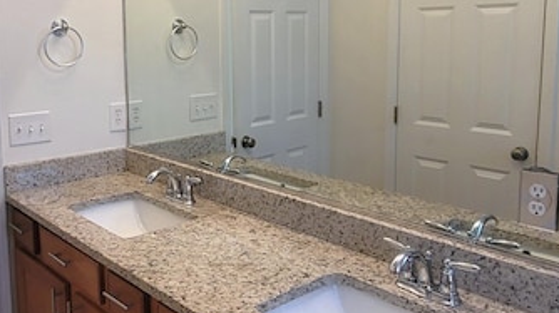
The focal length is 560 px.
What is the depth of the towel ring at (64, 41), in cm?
223.9
